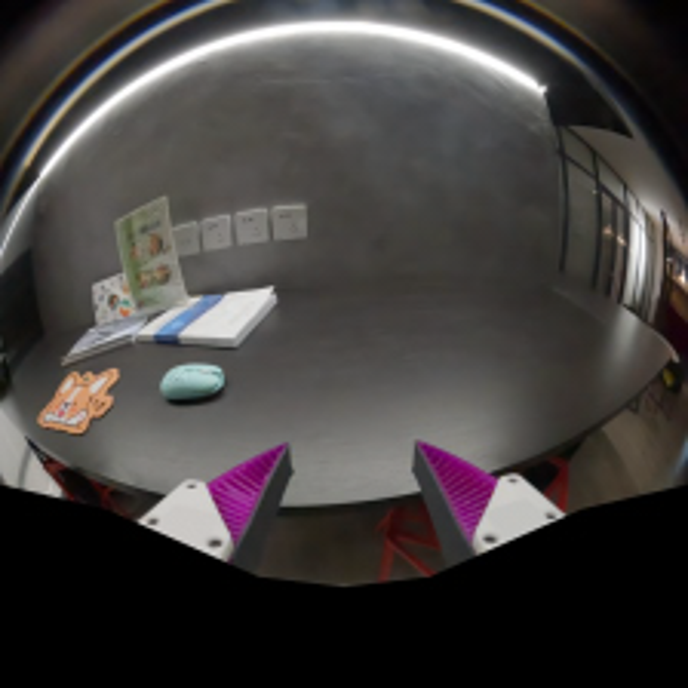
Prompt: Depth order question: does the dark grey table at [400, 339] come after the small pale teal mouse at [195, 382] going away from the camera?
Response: Yep.

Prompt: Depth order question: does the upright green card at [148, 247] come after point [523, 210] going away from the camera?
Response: Nope.

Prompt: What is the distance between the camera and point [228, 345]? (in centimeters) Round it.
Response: 46 cm.

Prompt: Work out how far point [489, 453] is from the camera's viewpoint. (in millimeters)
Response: 238 mm.

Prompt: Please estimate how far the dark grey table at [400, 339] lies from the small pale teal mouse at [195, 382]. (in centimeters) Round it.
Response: 34 cm.

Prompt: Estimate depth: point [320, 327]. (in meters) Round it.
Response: 0.52 m.

